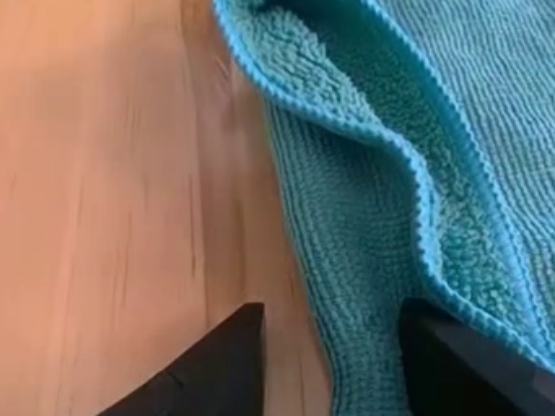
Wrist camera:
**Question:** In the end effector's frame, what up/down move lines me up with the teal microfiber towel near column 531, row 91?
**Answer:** Up: 4.2 cm.

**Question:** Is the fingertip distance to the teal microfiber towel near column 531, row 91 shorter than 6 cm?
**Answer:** No.

